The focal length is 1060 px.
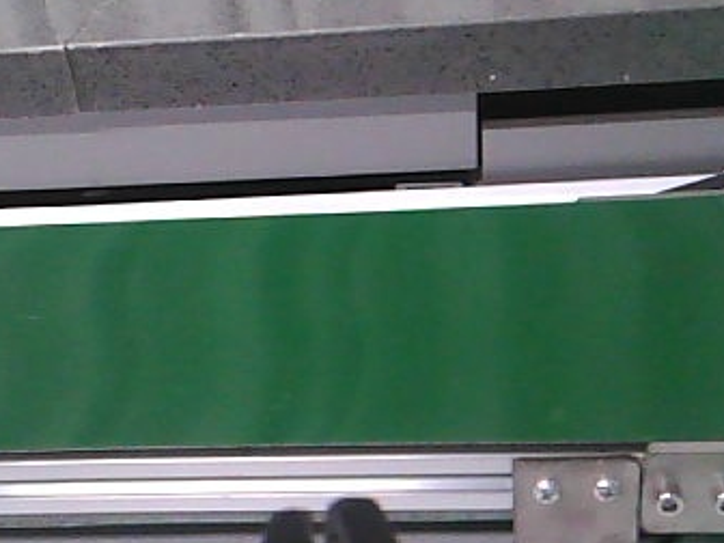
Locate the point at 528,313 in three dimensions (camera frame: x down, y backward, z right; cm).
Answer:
(1.4, -34.6, 5.4)

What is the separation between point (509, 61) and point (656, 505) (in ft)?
1.06

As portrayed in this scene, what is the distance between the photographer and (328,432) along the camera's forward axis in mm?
299

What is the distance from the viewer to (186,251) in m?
0.40

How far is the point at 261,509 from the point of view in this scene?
0.990 ft

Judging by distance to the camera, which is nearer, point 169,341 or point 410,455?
point 410,455

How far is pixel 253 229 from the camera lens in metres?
0.41

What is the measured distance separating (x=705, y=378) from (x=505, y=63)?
287mm

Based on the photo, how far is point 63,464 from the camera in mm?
299

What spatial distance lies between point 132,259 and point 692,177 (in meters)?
0.33

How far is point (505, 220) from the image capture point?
0.41 meters

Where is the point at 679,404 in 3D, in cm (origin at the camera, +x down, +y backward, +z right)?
(3.7, -29.9, 8.8)

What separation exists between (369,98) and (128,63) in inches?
5.16

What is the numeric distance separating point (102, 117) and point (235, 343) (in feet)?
0.97

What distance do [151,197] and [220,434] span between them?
34.7cm

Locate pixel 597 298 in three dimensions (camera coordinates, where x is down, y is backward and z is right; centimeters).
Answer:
(0.9, -35.3, 7.7)

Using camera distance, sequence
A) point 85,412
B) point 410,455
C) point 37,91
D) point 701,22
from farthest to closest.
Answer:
point 37,91 > point 701,22 > point 85,412 > point 410,455

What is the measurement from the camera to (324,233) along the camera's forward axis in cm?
40.6

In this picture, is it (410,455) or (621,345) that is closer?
(410,455)

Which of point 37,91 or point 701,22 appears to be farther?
point 37,91

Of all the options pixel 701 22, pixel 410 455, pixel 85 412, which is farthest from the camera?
pixel 701 22

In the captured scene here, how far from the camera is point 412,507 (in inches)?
11.74

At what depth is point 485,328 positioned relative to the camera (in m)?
0.34
